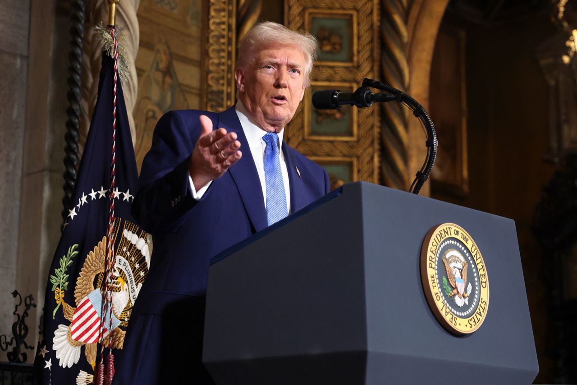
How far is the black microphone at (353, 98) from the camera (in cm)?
415.6
